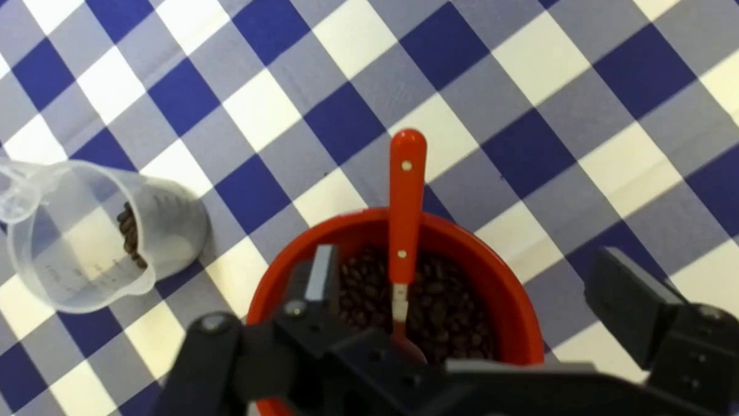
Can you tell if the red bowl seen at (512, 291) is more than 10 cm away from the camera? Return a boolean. true
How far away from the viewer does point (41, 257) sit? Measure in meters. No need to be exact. 0.27 m
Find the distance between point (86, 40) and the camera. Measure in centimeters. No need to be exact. 34 cm
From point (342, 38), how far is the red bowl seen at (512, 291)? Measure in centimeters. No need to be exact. 19 cm
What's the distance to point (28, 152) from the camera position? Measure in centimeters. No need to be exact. 35 cm
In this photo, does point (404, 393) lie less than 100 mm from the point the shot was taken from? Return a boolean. true
